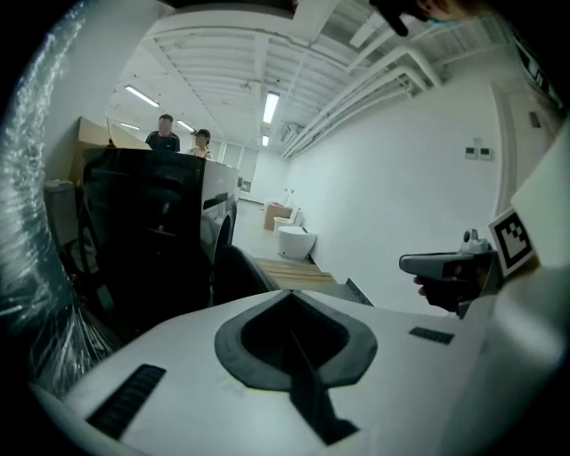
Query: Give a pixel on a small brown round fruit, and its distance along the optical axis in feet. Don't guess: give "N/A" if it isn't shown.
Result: N/A
